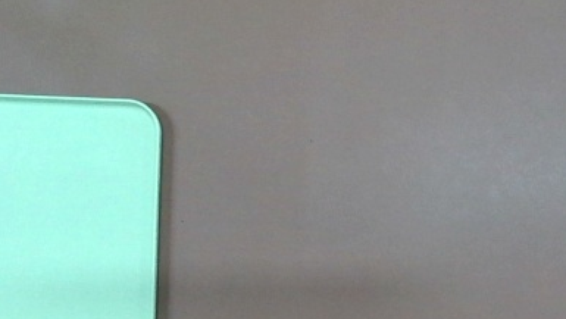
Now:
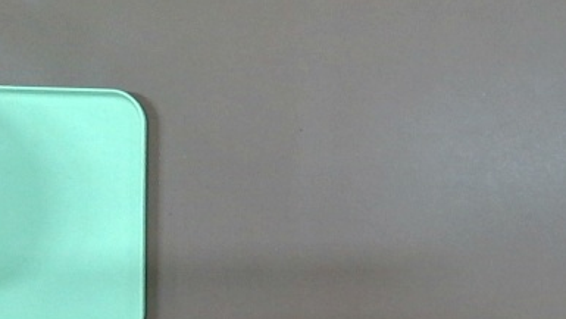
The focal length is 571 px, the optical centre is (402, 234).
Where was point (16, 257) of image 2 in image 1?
[31, 261]
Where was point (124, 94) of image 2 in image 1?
[140, 104]
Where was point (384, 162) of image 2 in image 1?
[391, 173]
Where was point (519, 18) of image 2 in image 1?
[523, 36]
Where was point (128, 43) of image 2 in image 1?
[146, 55]
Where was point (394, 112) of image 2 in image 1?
[402, 125]
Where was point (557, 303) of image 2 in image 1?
[559, 312]
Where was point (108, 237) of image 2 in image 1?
[121, 242]
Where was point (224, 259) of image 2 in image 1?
[233, 265]
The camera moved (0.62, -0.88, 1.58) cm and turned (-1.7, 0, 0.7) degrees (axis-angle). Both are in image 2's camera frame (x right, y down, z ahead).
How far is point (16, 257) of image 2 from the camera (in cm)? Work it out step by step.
Same point in image 1: (31, 261)
Lens distortion: small
Corrected for the turn = (31, 261) rotated by (1.7, 0, -0.7) degrees = (32, 249)
Disparity in x = 32 - 16 = 16 px
Pixels from centre = 32 - 402 = -370 px
Depth = (focal length * move right - pixels from centre * move ahead) / disparity = (571 * 0.62 - (-370) * 1.58) / 16 = (354.02 - (-584.6)) / 16 = 938.62 / 16 = 58.7 cm
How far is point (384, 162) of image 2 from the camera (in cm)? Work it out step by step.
Same point in image 1: (391, 173)
Lens distortion: small
Corrected for the turn = (391, 173) rotated by (1.7, 0, -0.7) degrees = (390, 156)
Disparity in x = 390 - 384 = 6 px, too small to triangulate
Estimated depth ≈ 58.3 cm
